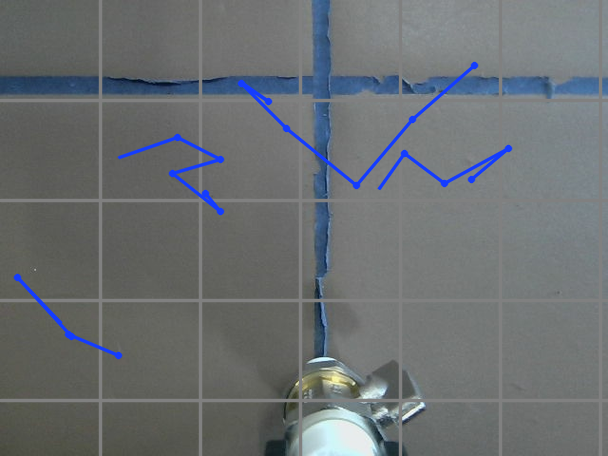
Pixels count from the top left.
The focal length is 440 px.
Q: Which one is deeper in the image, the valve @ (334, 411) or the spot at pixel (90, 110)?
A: spot at pixel (90, 110)
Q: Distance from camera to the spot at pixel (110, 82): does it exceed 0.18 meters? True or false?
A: True.
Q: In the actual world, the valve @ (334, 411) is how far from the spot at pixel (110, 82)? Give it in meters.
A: 0.205
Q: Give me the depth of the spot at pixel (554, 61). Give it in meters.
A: 0.245
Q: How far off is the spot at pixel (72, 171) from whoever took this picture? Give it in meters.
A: 0.242
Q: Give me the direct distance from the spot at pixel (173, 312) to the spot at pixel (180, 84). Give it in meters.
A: 0.125
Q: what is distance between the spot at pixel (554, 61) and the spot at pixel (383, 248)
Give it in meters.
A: 0.141
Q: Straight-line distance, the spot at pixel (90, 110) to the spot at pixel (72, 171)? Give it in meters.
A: 0.035
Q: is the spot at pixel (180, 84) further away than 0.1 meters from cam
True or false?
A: True.
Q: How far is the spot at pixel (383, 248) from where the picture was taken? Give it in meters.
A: 0.244
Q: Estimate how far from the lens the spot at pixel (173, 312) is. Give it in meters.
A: 0.243
